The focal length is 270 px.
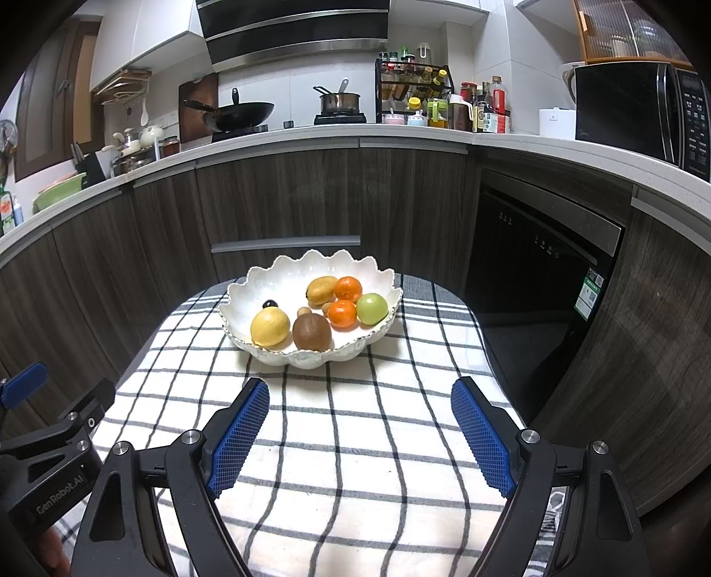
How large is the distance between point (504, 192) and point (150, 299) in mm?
1442

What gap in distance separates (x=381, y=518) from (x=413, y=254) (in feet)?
2.89

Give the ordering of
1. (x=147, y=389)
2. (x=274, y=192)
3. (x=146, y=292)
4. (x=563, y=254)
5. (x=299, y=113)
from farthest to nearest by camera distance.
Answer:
(x=299, y=113), (x=146, y=292), (x=274, y=192), (x=563, y=254), (x=147, y=389)

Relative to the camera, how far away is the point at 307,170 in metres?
0.80

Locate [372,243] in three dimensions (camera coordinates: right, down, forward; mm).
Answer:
(43, -219, 949)

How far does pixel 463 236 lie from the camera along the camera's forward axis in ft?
3.02

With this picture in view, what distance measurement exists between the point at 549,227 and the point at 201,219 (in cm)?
109.4

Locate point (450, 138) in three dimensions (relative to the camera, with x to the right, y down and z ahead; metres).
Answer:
(0.285, -0.526, 0.715)

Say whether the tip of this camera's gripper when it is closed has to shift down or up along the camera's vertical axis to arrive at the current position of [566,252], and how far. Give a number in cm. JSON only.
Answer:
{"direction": "up", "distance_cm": 13.7}

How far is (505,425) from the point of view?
0.253 ft

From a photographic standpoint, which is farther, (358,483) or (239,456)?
(358,483)

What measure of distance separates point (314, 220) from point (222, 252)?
15.37 inches

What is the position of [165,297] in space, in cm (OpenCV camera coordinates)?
(-92.8, -3.9, 107.1)

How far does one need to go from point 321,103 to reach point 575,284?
106.7cm

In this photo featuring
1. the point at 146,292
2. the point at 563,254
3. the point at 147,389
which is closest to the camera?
the point at 147,389

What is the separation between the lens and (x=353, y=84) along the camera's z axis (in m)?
1.04

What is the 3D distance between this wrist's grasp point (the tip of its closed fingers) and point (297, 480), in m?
0.19

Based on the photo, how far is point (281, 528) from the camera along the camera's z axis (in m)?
0.18

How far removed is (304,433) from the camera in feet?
0.93

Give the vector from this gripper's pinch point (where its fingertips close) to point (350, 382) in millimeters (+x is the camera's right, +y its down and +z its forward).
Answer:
(-13, 65, 222)

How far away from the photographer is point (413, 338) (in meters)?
0.42

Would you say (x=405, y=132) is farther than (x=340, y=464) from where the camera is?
Yes

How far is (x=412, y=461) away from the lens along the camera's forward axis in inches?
9.87

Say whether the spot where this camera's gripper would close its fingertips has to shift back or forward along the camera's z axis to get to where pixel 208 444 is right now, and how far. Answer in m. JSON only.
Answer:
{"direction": "back", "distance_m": 0.061}

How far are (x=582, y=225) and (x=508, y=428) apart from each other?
1.546 feet

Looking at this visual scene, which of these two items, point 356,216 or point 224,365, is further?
point 356,216

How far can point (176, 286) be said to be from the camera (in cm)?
104.2
